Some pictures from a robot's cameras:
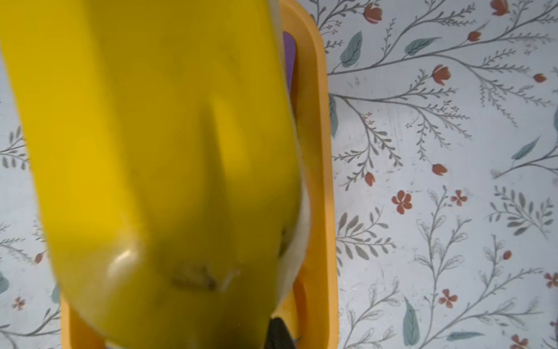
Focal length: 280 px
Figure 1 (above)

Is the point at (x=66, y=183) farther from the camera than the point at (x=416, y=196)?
No.
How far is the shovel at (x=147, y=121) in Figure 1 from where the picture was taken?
2.3 inches.
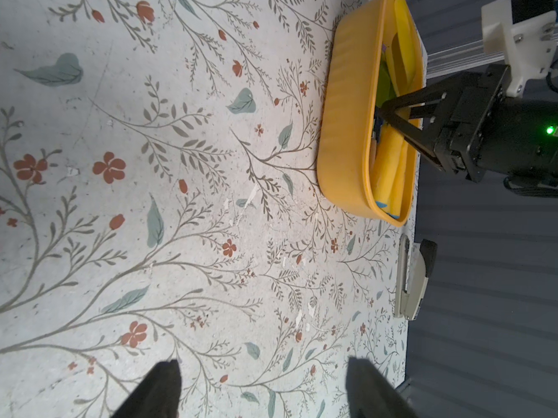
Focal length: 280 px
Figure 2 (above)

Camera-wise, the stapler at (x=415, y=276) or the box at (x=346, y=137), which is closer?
The box.
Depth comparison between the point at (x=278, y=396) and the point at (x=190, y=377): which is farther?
The point at (x=278, y=396).
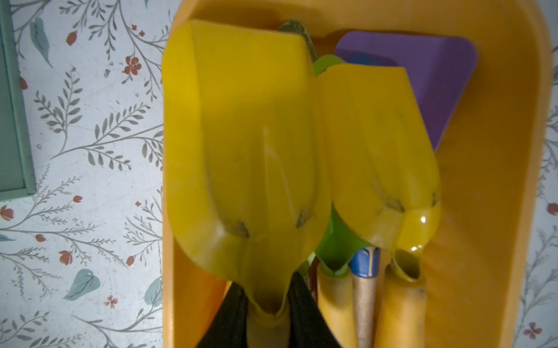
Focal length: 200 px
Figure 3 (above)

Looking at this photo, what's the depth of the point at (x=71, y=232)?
6.2 inches.
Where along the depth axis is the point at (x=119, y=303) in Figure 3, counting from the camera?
6.4 inches.
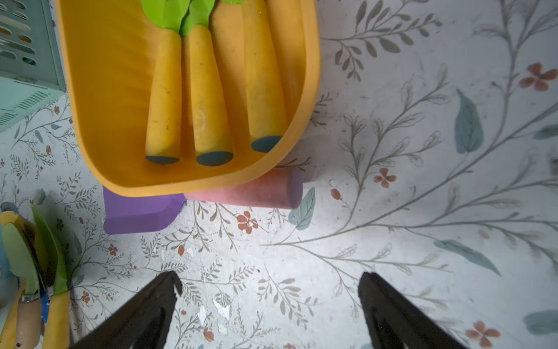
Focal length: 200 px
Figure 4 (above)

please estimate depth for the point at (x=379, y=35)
5.0 inches.
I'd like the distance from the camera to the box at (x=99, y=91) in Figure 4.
5.7 inches.
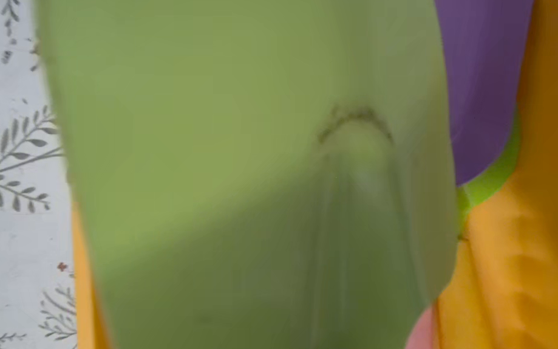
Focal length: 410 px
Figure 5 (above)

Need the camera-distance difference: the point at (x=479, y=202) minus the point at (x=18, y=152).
-2.4 inches.
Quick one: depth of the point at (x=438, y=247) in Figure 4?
4.9 inches.
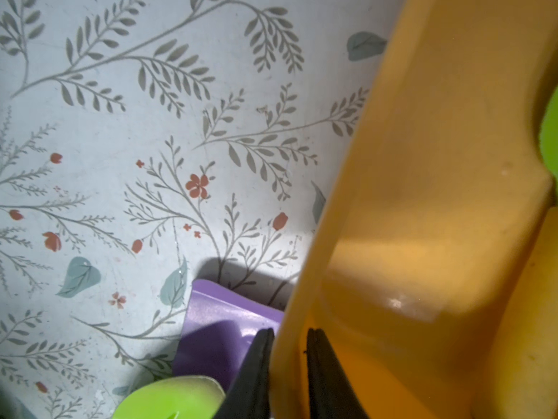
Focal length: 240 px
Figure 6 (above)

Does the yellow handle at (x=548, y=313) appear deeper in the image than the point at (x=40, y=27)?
No.
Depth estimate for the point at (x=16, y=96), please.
5.3 inches.
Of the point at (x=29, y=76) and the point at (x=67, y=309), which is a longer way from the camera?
The point at (x=67, y=309).
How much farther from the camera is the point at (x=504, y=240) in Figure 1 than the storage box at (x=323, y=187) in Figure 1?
3.2 inches.
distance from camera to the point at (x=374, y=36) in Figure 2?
11.5 inches.
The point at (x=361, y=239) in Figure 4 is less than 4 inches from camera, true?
No.
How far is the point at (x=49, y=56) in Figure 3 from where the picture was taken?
5.8 inches.
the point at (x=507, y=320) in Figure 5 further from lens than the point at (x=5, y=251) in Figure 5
No.
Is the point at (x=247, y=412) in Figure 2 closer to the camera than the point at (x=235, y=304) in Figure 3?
No.
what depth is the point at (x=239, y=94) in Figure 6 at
4.7 inches.
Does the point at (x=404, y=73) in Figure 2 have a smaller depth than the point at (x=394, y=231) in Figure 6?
No.
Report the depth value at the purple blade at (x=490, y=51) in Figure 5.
5.7 inches.
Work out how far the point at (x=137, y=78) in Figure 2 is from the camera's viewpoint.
6.4 inches.
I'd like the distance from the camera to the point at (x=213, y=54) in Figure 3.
2.8 inches.
